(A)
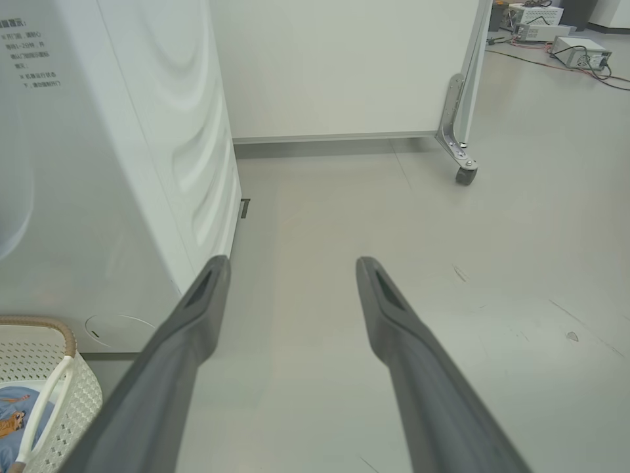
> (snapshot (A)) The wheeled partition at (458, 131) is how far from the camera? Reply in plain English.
About 0.961 metres.
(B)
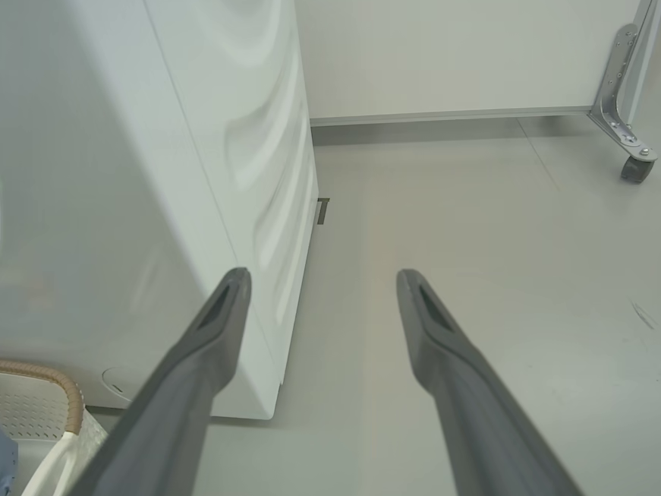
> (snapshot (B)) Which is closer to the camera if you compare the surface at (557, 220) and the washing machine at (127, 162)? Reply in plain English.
It's the washing machine at (127, 162).
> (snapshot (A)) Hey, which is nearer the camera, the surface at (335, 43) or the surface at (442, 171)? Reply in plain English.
Should be the surface at (335, 43).
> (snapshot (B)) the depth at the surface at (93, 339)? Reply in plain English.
0.291 metres from the camera.
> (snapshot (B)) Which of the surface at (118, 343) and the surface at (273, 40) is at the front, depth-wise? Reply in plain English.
The nearer one is the surface at (118, 343).
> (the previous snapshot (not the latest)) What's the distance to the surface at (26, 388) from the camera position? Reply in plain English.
It's roughly 0.425 metres from the lens.
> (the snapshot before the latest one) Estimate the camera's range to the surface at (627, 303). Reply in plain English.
The depth is 0.588 metres.
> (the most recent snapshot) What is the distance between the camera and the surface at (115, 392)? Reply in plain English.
The camera is 0.367 metres from the surface at (115, 392).
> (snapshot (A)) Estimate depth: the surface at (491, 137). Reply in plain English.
Estimated at 1.067 metres.
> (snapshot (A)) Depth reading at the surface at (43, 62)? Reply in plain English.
Its depth is about 0.197 metres.
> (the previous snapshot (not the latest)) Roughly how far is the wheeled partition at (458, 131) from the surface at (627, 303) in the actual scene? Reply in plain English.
The distance is about 0.571 metres.
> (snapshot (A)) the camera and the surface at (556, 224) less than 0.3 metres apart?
no
